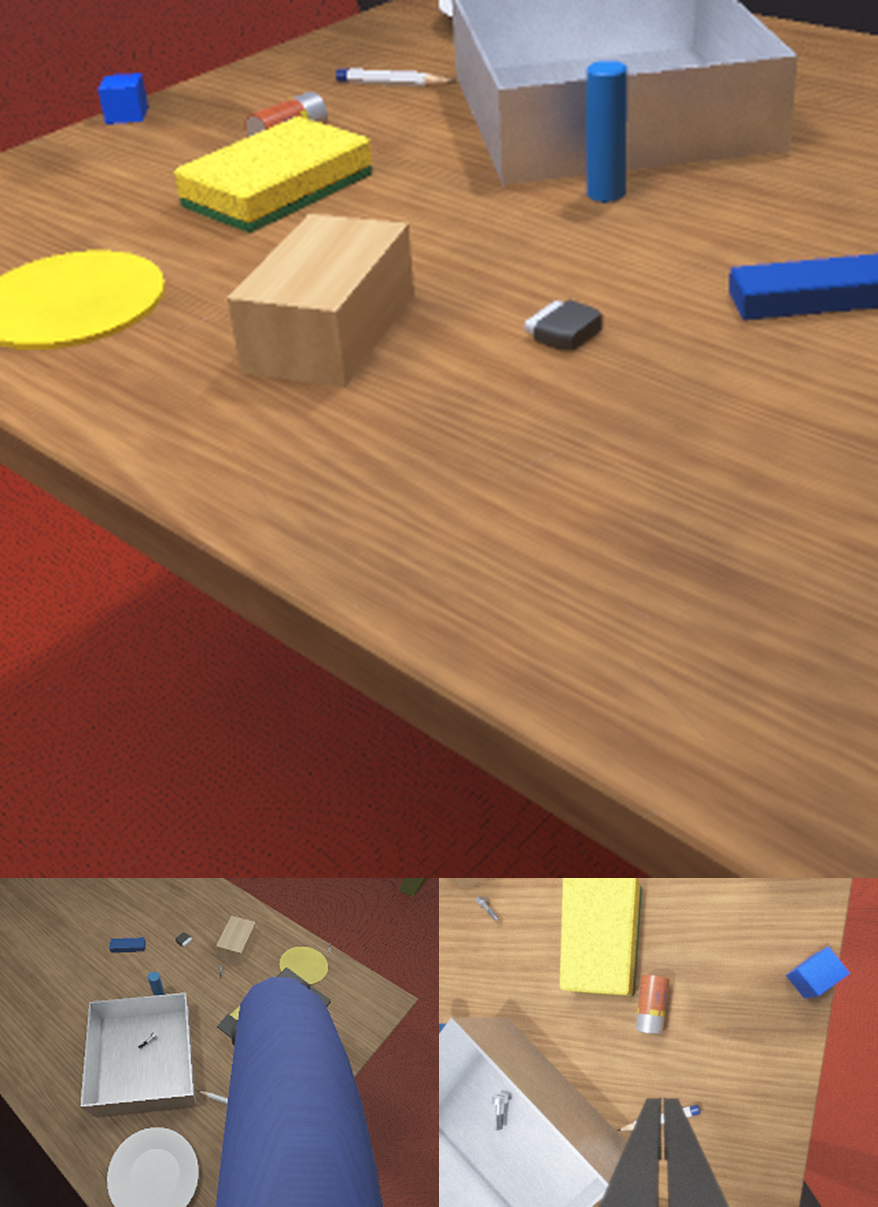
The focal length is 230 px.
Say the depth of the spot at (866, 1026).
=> 76.9 centimetres
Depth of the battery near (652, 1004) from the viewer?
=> 20.1 centimetres
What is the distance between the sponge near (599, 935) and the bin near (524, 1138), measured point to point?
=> 23.9 centimetres
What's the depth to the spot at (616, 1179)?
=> 6.7 centimetres
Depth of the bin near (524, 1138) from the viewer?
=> 26.5 centimetres
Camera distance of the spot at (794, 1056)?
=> 21.0 centimetres
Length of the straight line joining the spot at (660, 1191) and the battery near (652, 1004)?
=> 20.0 centimetres
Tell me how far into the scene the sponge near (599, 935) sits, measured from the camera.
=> 20.3 centimetres
